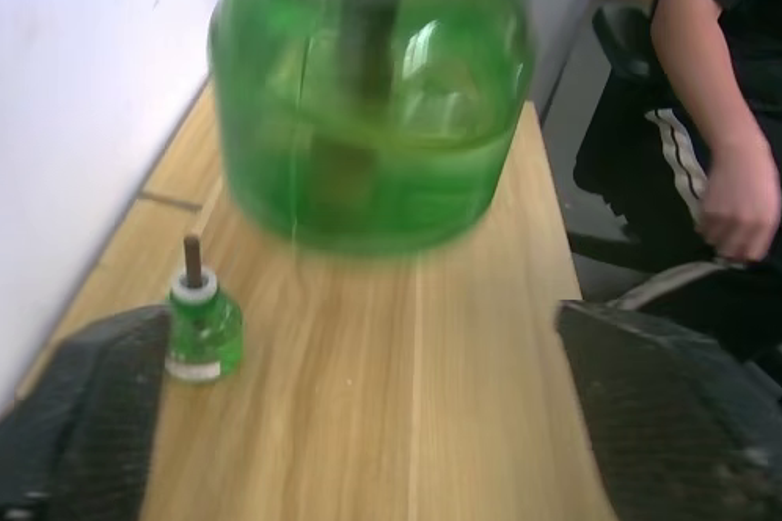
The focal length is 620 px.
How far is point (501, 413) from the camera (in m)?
0.308
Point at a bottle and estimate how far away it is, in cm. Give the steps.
Position in the image: (219, 346)
Endpoints: (204, 382), (207, 267)
Apparent size = √((207 - 204)² + (382 - 267)²) = 115 px
Actual size ≈ 5.7 cm
Depth = focal length · actual size / apparent size = 620 · 5.7 / 115 = 30.7 cm
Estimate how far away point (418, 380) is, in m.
0.320
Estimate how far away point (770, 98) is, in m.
0.871
